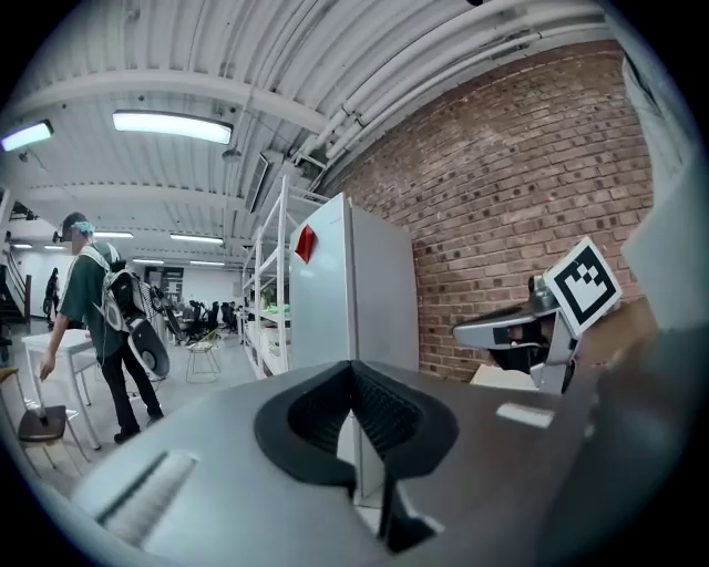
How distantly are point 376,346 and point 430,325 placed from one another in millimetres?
469

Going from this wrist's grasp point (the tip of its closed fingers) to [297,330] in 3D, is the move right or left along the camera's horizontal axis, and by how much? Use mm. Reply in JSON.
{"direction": "left", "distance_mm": 283}

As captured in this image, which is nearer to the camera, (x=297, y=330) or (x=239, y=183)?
(x=297, y=330)

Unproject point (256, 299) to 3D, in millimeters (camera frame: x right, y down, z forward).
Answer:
(-1019, 196, 1671)

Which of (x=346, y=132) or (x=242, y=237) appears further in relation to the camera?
(x=242, y=237)

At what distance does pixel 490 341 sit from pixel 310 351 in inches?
27.76

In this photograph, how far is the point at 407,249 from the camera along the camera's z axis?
91.0 centimetres

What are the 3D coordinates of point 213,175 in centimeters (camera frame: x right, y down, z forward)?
(-200.8, -155.9, 178.6)

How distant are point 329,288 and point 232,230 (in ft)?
13.648

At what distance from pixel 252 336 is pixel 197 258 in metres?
3.265

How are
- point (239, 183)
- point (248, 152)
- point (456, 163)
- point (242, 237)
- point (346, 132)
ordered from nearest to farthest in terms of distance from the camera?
point (456, 163) → point (346, 132) → point (248, 152) → point (239, 183) → point (242, 237)

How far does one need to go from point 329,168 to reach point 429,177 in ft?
4.915

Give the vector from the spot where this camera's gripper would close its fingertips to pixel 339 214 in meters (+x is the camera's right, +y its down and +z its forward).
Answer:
(-0.049, -0.307, 0.491)

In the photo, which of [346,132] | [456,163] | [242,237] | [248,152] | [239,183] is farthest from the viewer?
[242,237]

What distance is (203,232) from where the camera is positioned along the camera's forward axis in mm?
3246

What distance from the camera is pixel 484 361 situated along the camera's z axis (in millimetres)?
661

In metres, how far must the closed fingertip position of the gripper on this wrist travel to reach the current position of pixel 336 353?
0.514

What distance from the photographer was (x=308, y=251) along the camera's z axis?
0.732 metres

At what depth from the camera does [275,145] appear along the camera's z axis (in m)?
1.596

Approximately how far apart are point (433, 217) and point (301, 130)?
5.817 feet

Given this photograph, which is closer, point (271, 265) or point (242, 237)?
point (271, 265)

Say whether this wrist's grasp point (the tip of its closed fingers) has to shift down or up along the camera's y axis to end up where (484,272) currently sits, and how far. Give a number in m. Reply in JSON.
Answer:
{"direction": "up", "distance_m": 0.096}

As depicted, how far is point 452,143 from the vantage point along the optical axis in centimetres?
78.0

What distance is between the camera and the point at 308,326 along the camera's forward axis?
2.405 feet

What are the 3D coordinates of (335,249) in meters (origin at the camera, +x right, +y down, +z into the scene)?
(-0.056, -0.118, 0.608)

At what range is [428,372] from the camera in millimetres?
889

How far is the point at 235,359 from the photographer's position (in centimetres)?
266.4
